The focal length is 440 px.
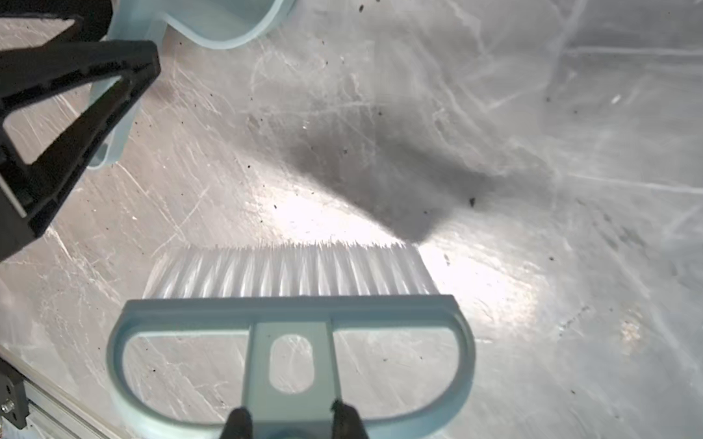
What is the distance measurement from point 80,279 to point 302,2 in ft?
0.833

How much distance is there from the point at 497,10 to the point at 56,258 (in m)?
0.324

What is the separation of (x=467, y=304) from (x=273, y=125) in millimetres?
110

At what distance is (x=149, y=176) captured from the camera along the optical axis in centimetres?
23.5

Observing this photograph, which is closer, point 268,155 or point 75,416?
point 268,155

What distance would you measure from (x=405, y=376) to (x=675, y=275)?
0.370ft

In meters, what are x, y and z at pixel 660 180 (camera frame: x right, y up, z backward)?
(0.095, 0.013, -0.152)

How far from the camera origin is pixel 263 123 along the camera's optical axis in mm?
196

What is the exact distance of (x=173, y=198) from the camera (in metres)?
0.234

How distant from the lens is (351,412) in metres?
0.084

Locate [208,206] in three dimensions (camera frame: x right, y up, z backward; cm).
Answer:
(-7.7, 0.7, -22.7)

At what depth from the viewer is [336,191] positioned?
0.640 feet

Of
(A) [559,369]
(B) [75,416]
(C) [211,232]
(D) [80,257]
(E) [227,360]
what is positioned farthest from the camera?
(B) [75,416]

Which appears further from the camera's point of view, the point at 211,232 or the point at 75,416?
the point at 75,416

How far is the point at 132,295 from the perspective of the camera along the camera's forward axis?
0.282 metres

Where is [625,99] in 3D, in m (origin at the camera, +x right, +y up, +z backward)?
(0.083, 0.036, -0.146)

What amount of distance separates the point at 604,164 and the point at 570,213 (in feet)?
0.062

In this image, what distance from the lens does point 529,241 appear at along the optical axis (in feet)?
0.570

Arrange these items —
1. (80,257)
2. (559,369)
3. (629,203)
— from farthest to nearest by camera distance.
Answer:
(80,257) → (559,369) → (629,203)

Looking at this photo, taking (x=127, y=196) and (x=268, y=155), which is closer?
(x=268, y=155)

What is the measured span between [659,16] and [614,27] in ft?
0.035

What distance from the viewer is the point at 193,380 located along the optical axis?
0.949 ft

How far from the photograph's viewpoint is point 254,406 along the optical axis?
0.299 ft
